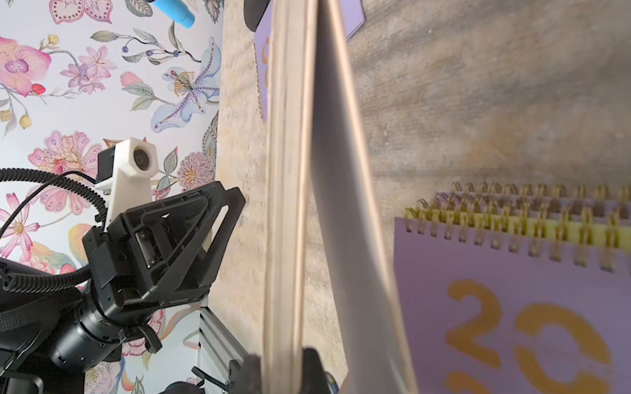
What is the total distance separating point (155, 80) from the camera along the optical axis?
718 mm

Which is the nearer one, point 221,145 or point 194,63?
point 221,145

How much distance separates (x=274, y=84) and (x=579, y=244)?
0.499ft

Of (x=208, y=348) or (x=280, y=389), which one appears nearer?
(x=280, y=389)

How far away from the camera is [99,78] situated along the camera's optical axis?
658 mm

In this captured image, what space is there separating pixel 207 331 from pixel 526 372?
27.50 inches

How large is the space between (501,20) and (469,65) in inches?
1.18

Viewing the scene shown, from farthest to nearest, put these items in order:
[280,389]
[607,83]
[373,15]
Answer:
[373,15] → [607,83] → [280,389]

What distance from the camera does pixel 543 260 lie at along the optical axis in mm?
171

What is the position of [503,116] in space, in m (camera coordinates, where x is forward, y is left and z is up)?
(0.238, -0.116, 0.048)

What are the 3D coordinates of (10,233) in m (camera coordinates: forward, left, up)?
(0.588, 0.571, -0.064)

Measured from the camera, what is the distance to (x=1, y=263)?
22.9 cm

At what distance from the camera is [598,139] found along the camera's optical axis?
200 mm

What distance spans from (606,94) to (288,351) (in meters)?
0.209

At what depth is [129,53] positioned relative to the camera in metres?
0.687

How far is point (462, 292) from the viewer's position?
203 millimetres

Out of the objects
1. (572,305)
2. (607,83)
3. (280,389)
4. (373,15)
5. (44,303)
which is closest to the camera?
(280,389)

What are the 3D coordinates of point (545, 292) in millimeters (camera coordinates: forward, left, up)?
(170, -98, -38)

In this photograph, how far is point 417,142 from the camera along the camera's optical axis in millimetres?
293

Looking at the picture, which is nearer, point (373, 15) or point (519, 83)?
point (519, 83)

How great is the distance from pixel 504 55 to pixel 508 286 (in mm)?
138

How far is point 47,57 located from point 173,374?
2.262 ft

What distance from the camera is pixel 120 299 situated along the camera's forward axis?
0.746 ft
